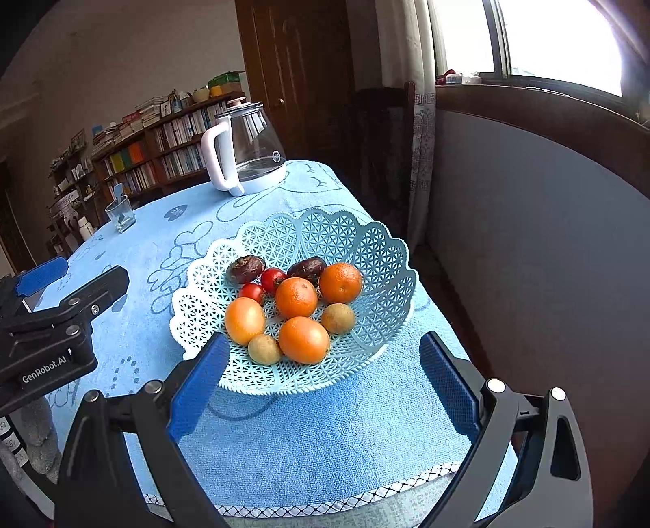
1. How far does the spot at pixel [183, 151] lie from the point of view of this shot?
Depth: 162.0cm.
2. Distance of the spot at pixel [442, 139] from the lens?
Around 85.6cm.
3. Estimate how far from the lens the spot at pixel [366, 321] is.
The spot at pixel [366, 321] sits about 21.2cm away.
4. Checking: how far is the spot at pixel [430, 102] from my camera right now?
Maybe 79.4cm.
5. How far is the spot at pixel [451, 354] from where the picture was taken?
Roughly 8.3cm.
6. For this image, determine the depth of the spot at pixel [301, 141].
Somewhere near 177.9cm.
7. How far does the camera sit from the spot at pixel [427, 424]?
Somewhere near 13.6cm.
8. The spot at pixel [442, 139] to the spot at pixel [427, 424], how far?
About 104.9cm apart.
